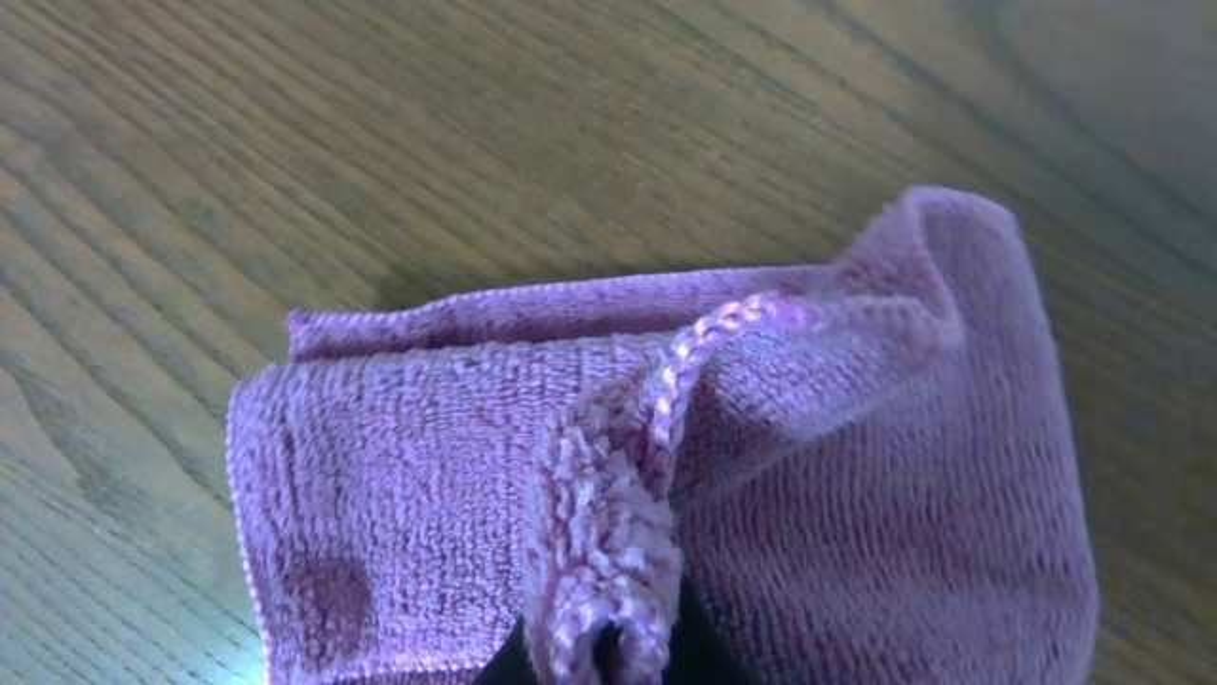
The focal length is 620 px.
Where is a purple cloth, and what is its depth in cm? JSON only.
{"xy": [771, 430], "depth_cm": 12.8}
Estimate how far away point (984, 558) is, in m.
0.14
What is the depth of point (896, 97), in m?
0.17
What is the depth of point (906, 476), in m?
0.14
